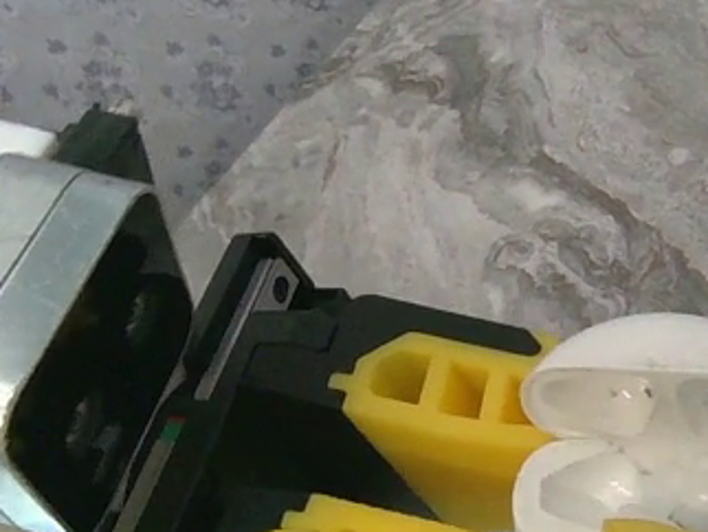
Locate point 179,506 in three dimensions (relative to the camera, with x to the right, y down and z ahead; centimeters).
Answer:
(-2.9, 4.0, 14.8)

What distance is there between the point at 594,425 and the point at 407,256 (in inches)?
14.22

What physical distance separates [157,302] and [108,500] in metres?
0.032

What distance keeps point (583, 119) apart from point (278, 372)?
1.153ft

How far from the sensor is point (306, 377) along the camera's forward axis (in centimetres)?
15.8

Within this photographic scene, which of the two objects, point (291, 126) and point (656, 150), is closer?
point (656, 150)

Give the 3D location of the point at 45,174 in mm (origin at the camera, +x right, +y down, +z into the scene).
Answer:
(-42, -13, 122)

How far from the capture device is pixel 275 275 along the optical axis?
18.9 centimetres

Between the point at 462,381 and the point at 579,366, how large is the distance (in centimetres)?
2.6

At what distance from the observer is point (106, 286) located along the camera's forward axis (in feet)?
0.401

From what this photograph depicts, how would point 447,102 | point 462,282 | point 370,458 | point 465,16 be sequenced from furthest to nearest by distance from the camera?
point 465,16 > point 447,102 > point 462,282 > point 370,458

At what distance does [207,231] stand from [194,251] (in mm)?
18

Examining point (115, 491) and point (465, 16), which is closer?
point (115, 491)

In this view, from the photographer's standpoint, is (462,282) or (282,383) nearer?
(282,383)

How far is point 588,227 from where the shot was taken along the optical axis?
1.382ft

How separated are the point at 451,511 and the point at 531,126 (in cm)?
35.9

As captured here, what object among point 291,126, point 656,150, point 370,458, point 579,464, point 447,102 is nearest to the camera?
point 579,464

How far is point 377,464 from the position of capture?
161 mm

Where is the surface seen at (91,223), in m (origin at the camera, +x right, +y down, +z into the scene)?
(-0.034, -0.006, 0.118)

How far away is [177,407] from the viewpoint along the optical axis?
0.160 meters

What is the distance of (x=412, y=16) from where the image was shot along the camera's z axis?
65.1cm

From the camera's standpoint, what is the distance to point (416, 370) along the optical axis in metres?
0.159

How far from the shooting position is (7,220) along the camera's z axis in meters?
0.118
